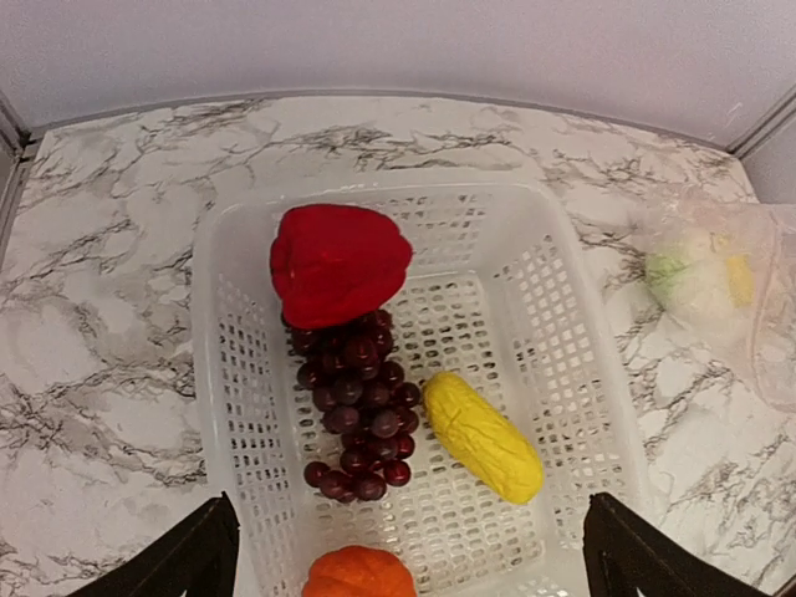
Which one, the white basket at 499,307 or the red pepper, is farther from the gripper's fingertips?
[A] the red pepper [B] the white basket
B
In the picture, is the fruit at 316,469 further left or further right than the white basket at 499,307?
[A] right [B] left
B
In the image, going from the red pepper to the fruit at 316,469, is the direction up or down?
[A] down [B] up
A
With a forward move of 31 cm, do the fingertips end up beyond where they'd be level with the fruit at 316,469?
[A] Yes [B] No
A
